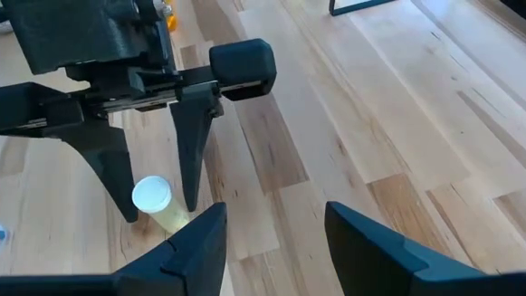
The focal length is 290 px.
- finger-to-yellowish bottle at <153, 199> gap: 5 inches
